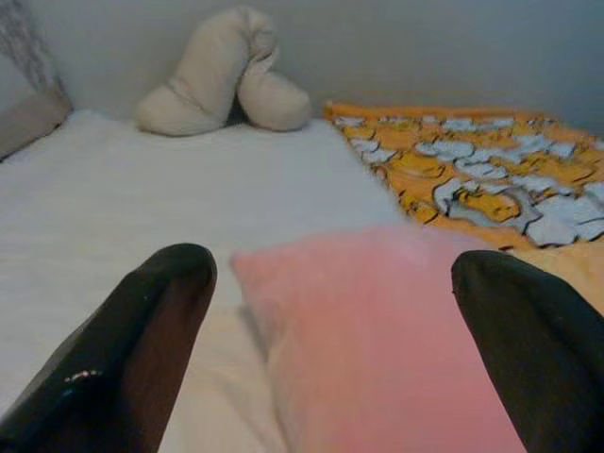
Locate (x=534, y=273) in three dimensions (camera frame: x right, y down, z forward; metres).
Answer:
(0.048, 0.009, 0.081)

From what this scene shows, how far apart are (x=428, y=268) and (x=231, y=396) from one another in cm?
20.7

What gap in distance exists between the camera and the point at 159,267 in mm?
82

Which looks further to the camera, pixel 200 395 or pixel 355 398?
pixel 200 395

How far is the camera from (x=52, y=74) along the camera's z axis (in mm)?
1024

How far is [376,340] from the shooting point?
245 mm

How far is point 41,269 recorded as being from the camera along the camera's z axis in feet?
1.60

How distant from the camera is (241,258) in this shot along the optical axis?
399 millimetres

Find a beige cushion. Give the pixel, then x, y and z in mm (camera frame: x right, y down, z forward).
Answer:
[222, 81], at (-219, -377, 980)

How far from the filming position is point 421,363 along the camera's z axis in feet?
0.73

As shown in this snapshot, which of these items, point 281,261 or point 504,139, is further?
point 504,139

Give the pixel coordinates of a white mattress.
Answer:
[142, 197]

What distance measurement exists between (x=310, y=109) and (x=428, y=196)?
488 millimetres

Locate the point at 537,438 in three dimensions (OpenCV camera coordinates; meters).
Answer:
(0.041, 0.038, 0.070)

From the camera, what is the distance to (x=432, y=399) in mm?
205

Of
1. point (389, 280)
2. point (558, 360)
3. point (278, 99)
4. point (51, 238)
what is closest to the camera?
point (558, 360)

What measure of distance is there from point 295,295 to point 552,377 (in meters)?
0.26

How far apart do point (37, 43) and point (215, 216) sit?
0.79 m

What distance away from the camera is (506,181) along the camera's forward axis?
30.86 inches

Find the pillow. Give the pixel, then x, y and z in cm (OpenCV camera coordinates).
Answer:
(377, 339), at (4.4, 7.0, 24.5)
